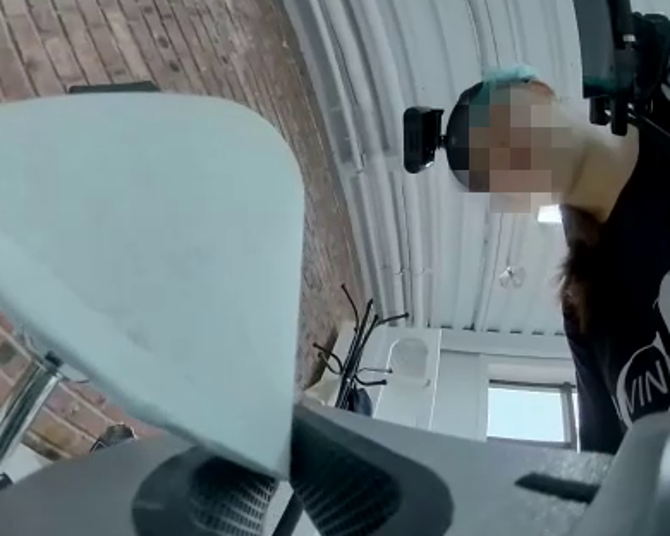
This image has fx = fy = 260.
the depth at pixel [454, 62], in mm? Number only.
1346

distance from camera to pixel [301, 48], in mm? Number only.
1206

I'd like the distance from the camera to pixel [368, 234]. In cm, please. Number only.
185.9

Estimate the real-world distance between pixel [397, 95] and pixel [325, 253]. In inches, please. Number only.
36.4

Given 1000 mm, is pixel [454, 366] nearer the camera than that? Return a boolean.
false

